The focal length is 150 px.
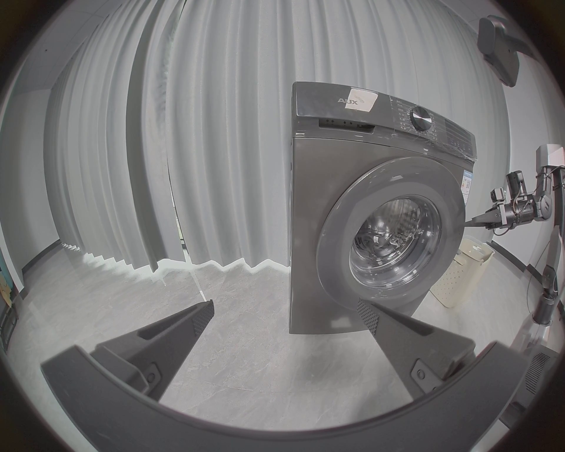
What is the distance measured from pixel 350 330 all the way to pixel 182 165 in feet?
3.961

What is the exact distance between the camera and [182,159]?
753mm

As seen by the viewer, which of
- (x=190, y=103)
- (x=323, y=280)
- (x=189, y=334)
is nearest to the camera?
(x=189, y=334)

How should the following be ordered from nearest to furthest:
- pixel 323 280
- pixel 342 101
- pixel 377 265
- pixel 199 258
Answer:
pixel 342 101
pixel 323 280
pixel 377 265
pixel 199 258

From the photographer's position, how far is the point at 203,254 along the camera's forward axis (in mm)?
1006

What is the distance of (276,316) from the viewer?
0.674m

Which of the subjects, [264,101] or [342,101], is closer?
[342,101]

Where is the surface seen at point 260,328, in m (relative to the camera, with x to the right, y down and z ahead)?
(-0.093, 0.468, 0.612)

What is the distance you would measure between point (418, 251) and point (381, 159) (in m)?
0.363

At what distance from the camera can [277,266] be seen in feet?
3.333

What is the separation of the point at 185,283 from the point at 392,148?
1159mm

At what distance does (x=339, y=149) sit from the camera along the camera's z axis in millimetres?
282

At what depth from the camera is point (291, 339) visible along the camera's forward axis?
561 millimetres

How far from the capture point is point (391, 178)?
30.3 cm

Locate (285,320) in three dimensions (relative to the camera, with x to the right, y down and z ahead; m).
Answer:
(0.019, 0.449, 0.652)

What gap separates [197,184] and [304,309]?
2.815ft

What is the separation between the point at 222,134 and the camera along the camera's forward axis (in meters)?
0.730

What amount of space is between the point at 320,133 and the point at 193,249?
1026 mm

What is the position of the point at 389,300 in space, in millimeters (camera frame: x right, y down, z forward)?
(404, 280, 461)

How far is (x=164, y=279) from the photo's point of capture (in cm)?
85.6

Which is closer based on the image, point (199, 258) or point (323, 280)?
point (323, 280)

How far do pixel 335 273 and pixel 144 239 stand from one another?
1068mm

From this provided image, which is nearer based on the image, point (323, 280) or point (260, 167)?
point (323, 280)
